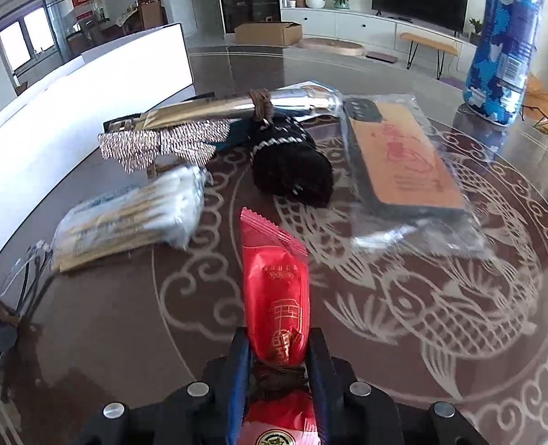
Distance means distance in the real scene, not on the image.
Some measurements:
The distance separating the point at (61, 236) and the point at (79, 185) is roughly 86 mm.
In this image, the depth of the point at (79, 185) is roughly 229 mm.
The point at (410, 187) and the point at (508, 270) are 91 mm apart.
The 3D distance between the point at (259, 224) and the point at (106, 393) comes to 119 mm.
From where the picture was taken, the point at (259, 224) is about 123 mm away.
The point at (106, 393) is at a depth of 106 mm.
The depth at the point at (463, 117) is 277 mm.
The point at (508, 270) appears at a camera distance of 137 mm.
